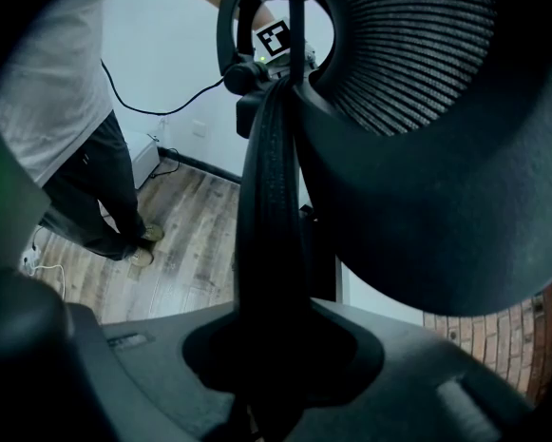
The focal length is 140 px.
### Tell which is farther away: pixel (200,163) or pixel (183,283).
Pixel (200,163).

### how much further back is pixel (209,206) compared to pixel (226,125)
Use millimetres.
255 millimetres.

### How much farther than pixel (222,282) is pixel (165,160) from the camera, in millimetres?
160 millimetres.

### depth of pixel (200,148)
Use millimetres.
1006 millimetres.

### Roughly how far is pixel (226,125) from pixel (200,163) in the actual scene, in millimetres?
447 millimetres.

### How much distance lies between pixel (183,283) and pixel (165,160), point to point, in millimetres?
1051 millimetres.

